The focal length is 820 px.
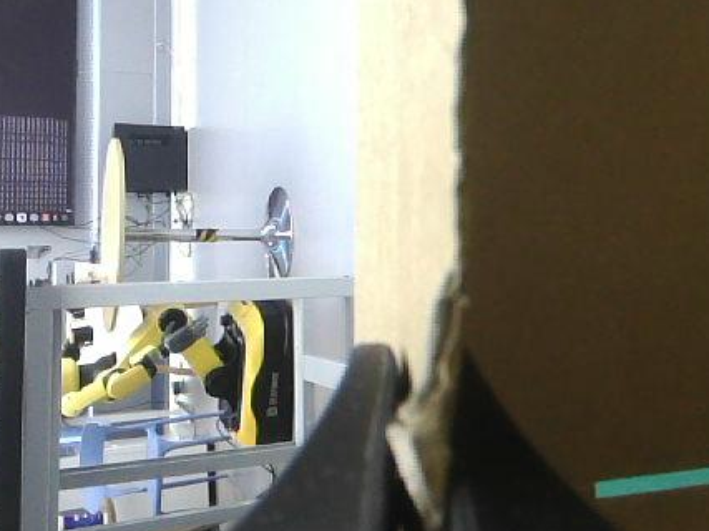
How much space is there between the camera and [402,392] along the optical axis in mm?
103

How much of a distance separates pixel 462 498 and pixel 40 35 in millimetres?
4749

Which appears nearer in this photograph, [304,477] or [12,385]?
[304,477]

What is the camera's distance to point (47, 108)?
4.375 meters

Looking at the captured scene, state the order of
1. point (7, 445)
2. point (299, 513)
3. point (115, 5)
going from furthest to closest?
point (115, 5)
point (7, 445)
point (299, 513)

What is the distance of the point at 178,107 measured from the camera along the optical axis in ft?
14.846

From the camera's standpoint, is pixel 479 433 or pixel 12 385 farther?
pixel 12 385

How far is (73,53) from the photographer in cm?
441.5

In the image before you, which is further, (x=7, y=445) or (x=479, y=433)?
(x=7, y=445)

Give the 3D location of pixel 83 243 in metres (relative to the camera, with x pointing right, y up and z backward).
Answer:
(-1.416, 0.126, -4.442)

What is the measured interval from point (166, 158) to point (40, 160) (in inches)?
24.59

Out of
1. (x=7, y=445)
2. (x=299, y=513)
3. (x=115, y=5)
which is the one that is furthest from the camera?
(x=115, y=5)

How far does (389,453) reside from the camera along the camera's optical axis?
0.090 meters

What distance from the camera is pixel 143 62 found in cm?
451.0

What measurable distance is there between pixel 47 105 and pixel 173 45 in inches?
28.75

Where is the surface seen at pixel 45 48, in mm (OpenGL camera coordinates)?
(-1617, 1145, -4370)

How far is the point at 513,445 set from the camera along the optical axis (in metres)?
0.089

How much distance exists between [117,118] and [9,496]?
3378mm

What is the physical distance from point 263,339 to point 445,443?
7.967 ft

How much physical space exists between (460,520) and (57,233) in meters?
4.589

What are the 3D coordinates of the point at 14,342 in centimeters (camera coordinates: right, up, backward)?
(-54.2, -12.0, -137.9)

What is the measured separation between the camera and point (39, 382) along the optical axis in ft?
4.673

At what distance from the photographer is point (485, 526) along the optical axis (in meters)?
0.074
